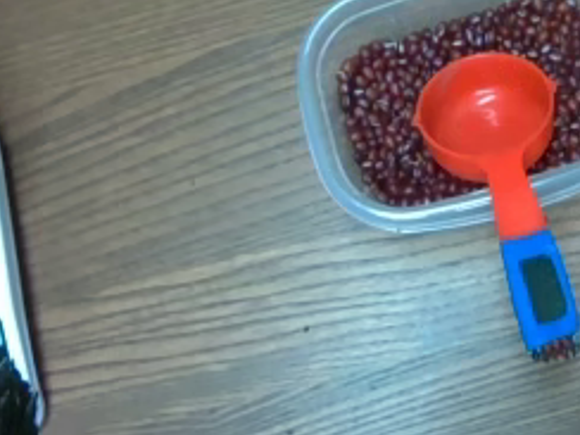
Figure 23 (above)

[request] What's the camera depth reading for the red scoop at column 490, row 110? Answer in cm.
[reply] 37
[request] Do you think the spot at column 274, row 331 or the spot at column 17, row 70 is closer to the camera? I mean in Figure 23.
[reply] spot at column 274, row 331
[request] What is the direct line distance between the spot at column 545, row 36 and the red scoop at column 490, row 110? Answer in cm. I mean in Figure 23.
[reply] 5
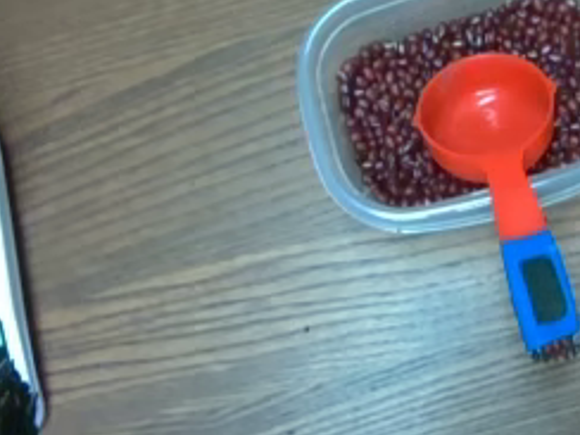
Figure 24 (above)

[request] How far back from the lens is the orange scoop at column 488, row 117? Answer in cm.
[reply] 37
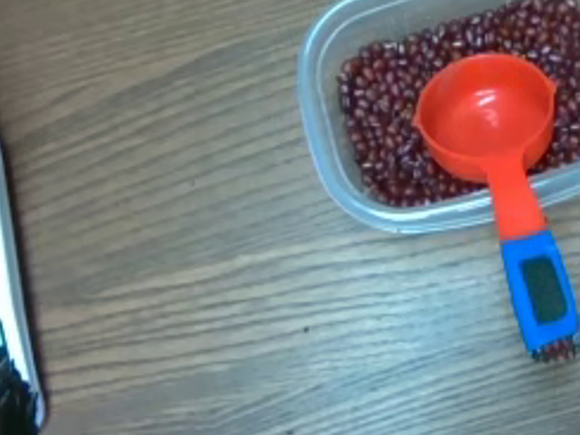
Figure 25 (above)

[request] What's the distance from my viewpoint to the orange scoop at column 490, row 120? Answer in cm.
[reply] 37
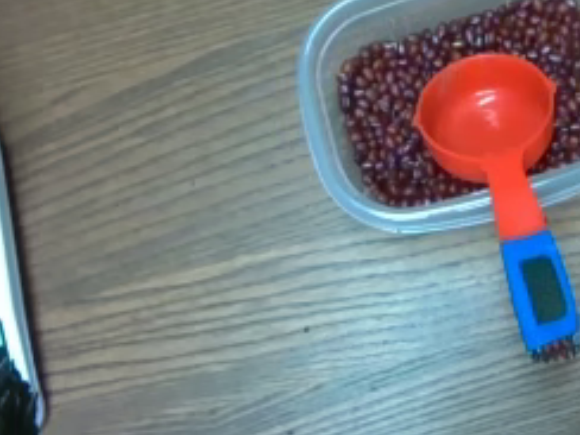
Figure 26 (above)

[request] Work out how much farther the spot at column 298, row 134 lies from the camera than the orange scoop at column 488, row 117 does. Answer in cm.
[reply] 6
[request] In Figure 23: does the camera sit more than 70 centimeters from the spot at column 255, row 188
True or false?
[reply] false
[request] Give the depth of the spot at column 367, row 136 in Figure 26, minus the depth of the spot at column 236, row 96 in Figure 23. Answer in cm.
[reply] -6
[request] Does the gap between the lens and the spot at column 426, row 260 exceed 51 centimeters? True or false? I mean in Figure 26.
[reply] false
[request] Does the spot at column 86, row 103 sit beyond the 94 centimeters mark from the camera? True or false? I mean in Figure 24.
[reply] false
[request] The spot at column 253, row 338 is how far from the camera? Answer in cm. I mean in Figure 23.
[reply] 42
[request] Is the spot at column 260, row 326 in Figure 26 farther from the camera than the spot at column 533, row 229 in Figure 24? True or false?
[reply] true
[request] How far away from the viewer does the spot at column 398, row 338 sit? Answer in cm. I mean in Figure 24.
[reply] 40
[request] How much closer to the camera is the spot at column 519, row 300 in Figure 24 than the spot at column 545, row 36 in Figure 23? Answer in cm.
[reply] 7
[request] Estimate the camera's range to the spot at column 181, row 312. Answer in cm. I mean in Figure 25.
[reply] 43
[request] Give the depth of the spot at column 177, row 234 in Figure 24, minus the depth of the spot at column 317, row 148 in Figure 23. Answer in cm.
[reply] 9
